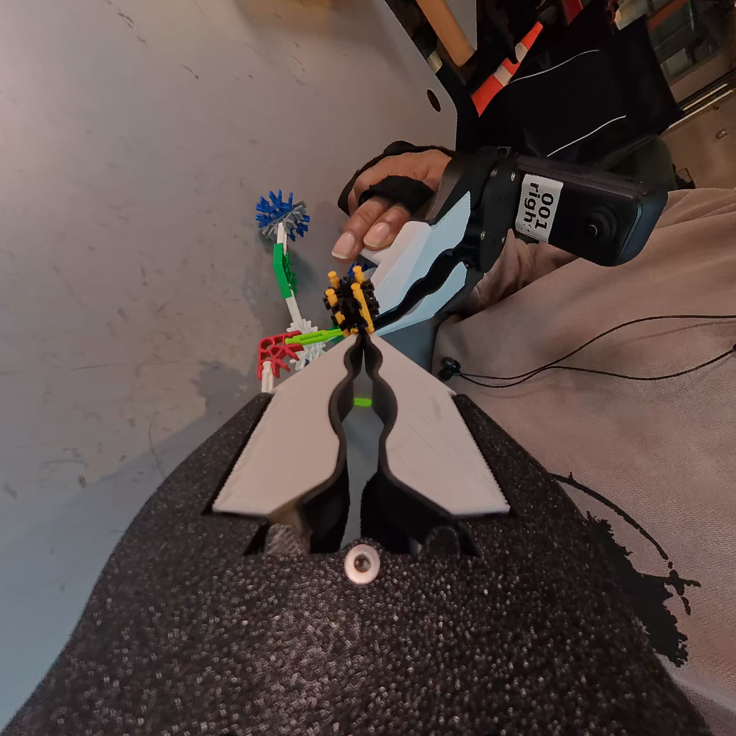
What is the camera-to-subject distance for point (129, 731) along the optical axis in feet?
0.120

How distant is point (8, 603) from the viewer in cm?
12.0

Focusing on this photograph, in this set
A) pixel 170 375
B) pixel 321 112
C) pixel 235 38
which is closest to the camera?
pixel 170 375

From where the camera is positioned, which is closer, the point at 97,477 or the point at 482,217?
the point at 97,477

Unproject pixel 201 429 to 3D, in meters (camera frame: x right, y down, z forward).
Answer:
(-0.096, 0.035, 0.178)

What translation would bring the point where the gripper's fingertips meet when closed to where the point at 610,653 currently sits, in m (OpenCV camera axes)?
(0.035, 0.056, -0.108)

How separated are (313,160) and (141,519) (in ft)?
1.047

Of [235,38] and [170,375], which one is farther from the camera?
[235,38]

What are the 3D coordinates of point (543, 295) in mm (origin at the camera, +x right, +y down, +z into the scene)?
(167, -69, 293)

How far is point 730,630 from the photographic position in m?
0.162

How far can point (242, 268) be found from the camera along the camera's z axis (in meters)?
0.218

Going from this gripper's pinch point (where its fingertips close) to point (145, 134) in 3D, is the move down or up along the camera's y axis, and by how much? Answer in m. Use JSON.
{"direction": "up", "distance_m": 0.132}

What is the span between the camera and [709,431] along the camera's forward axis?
0.620 feet

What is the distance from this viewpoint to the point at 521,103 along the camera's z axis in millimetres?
1146

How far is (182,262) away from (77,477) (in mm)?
127

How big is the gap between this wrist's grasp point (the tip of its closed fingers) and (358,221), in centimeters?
7.8

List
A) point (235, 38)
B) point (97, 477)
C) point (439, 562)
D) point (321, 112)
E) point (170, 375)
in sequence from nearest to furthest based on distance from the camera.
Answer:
point (439, 562), point (97, 477), point (170, 375), point (235, 38), point (321, 112)

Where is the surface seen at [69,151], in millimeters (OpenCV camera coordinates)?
(-160, -116, 165)

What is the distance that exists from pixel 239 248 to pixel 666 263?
1.085ft

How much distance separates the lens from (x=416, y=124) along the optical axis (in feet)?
1.470

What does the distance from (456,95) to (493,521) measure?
163.0 centimetres

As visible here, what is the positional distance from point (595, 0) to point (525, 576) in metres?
3.839

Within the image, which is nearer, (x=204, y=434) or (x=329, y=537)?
(x=204, y=434)

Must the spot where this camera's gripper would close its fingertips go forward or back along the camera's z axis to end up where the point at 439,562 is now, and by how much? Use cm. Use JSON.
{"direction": "back", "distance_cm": 10.0}

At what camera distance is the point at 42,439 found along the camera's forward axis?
0.136 m

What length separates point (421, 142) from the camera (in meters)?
0.443

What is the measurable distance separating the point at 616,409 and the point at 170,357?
294 millimetres
